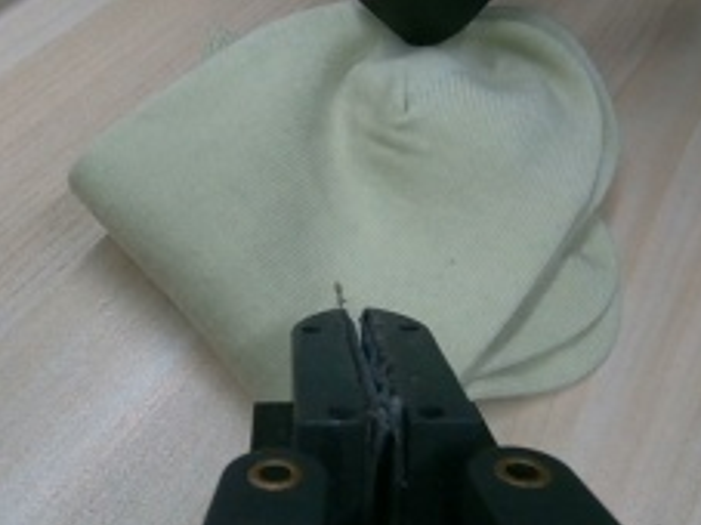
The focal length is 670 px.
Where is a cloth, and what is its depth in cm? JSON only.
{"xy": [378, 171], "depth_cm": 13.2}
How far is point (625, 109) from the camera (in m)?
0.171
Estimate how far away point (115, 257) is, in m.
0.139
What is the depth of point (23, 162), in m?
0.147
